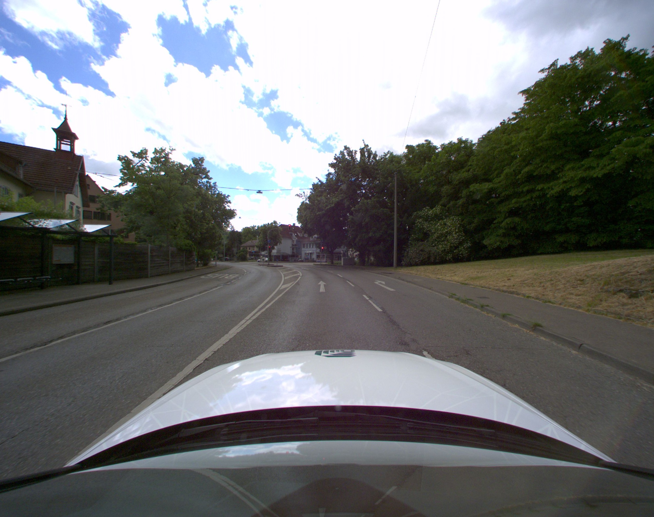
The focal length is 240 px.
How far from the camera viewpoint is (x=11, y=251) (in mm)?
9079

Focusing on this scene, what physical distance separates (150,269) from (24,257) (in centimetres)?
610

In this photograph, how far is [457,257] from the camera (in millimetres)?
26548

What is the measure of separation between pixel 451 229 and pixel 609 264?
59.1 feet

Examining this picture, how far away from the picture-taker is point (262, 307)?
744cm

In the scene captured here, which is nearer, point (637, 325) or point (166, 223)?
point (637, 325)

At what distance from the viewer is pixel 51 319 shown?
6028mm

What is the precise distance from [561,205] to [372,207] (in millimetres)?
15682

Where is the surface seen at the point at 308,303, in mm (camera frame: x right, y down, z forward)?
(-761, 1506, 8077)

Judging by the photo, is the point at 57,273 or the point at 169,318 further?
the point at 57,273

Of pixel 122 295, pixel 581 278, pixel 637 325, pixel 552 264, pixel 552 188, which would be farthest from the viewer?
pixel 552 188

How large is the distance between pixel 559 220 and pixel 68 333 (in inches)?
1053

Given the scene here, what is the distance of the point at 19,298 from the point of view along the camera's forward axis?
776 centimetres

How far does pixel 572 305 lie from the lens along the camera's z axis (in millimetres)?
6552

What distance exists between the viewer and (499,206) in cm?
2154

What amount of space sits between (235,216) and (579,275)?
58.9 m

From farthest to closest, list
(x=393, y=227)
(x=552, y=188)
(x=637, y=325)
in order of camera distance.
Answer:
(x=393, y=227)
(x=552, y=188)
(x=637, y=325)

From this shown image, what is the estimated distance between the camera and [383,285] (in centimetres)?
1285

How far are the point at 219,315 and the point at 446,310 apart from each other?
20.4ft

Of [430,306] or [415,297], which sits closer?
[430,306]

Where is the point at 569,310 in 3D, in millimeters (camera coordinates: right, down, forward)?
(6016, 1343, 6176)

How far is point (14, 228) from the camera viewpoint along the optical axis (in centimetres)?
837

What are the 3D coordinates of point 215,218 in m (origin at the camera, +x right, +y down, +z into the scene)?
(-22.69, -7.40, 47.96)
